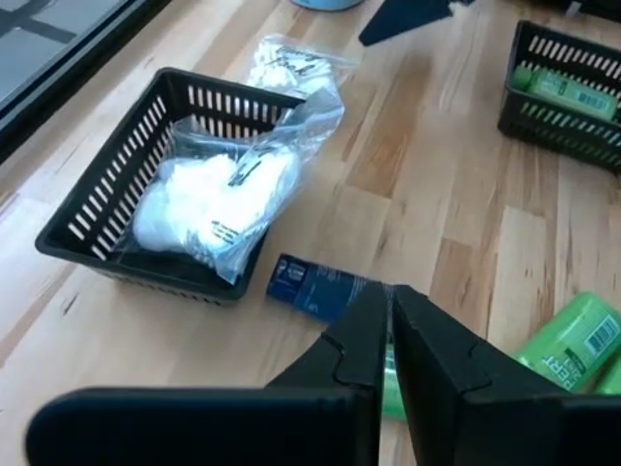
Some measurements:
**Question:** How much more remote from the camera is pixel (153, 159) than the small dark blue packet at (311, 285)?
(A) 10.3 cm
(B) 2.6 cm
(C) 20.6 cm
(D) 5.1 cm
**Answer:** (D)

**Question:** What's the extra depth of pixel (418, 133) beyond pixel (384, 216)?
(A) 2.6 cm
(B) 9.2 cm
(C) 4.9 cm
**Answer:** (C)

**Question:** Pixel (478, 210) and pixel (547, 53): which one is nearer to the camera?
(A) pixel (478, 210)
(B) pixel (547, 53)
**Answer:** (A)

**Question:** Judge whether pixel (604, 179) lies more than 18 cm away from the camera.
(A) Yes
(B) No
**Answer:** (A)

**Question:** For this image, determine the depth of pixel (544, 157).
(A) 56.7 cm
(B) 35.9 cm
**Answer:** (B)

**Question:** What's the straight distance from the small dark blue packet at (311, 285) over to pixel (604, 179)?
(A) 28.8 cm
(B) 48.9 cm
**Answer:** (A)

